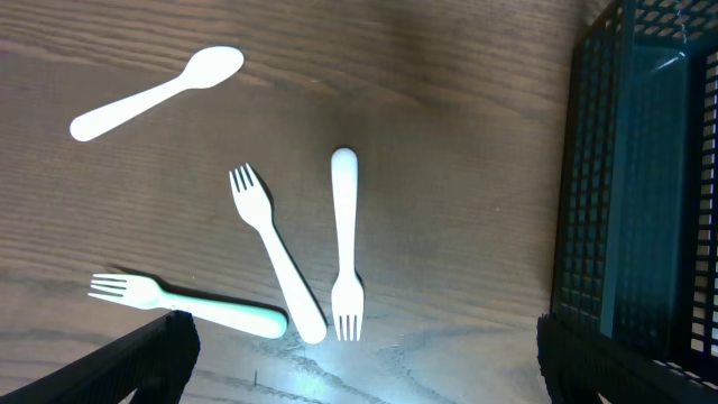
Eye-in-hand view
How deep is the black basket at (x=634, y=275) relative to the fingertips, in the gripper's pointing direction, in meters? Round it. 0.18 m
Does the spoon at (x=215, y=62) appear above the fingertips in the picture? yes
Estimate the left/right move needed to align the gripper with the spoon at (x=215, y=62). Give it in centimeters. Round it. 13 cm left
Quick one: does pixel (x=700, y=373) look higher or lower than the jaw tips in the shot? lower
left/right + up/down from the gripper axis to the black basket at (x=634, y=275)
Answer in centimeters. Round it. 23 cm right, then 12 cm down
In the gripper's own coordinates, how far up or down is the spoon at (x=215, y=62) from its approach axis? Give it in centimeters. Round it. 4 cm up
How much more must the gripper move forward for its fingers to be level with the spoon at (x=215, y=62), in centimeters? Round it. 27 cm
